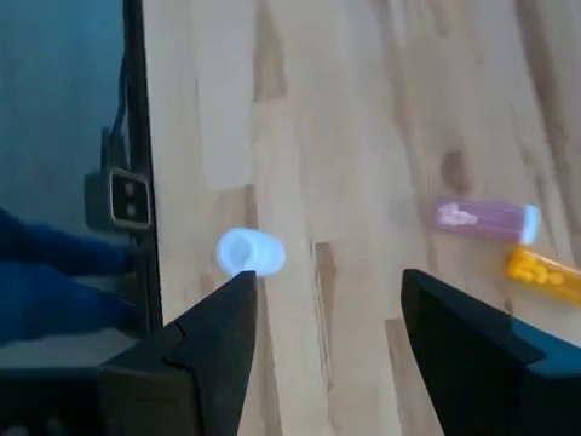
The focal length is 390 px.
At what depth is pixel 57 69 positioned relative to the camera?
150.2cm

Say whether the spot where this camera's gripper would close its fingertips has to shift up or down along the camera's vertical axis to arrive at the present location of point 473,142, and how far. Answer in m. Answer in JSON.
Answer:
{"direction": "up", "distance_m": 0.074}

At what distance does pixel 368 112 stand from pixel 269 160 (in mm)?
88

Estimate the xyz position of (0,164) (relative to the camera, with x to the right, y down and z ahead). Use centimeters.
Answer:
(-111.0, -20.6, 150.8)

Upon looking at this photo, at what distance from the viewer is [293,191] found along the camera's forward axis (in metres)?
0.315

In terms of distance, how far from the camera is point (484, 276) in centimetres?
27.2

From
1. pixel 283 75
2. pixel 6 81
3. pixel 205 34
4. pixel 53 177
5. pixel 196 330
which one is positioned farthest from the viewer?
pixel 6 81

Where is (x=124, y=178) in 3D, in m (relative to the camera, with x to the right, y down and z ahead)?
(-0.131, -0.031, 0.310)

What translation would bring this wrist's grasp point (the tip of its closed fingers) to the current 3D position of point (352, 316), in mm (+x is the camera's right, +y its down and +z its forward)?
(34, 55, 182)

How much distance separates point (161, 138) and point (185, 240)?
0.096m

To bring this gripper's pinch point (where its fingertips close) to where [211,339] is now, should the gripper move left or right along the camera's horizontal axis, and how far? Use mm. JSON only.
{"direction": "left", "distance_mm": 26}

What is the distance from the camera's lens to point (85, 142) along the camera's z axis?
1422mm

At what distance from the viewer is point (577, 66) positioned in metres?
0.274

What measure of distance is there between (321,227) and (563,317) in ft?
0.579

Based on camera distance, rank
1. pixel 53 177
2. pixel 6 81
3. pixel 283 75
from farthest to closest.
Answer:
pixel 6 81, pixel 53 177, pixel 283 75

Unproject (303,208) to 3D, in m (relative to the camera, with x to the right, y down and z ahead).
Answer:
(0.010, -0.007, 0.311)

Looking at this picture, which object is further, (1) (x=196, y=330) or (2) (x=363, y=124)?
(2) (x=363, y=124)

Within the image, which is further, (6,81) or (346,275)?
(6,81)

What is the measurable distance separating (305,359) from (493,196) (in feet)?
0.596

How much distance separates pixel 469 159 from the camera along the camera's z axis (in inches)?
11.21

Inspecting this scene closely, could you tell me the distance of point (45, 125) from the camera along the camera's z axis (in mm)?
1480

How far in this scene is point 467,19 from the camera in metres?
0.298

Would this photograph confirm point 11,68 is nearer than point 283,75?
No

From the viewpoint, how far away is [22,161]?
1.483 metres

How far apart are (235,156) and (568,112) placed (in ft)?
0.826

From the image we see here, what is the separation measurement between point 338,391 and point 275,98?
23.7 centimetres

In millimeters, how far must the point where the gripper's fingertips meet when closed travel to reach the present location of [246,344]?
31
